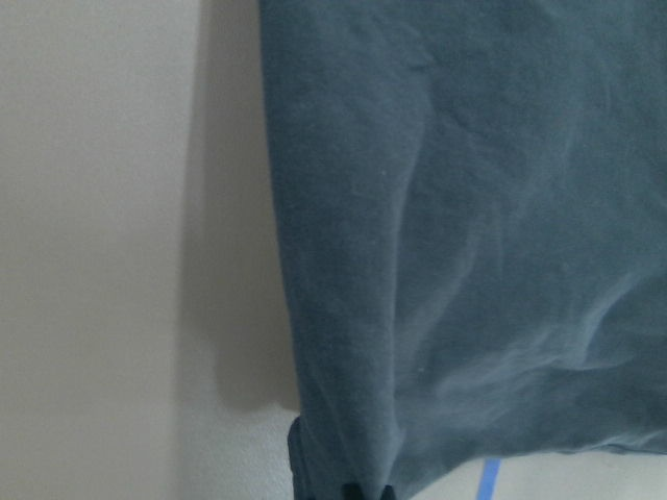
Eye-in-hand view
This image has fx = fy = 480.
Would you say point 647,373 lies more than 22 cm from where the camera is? yes
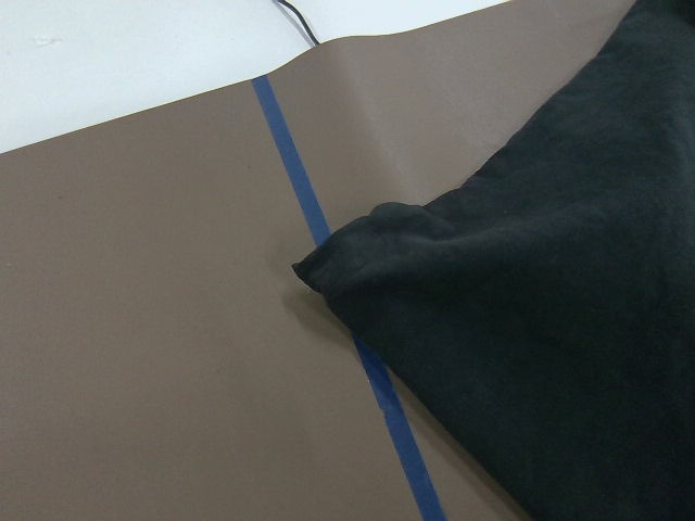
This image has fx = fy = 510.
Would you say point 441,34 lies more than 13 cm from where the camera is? yes
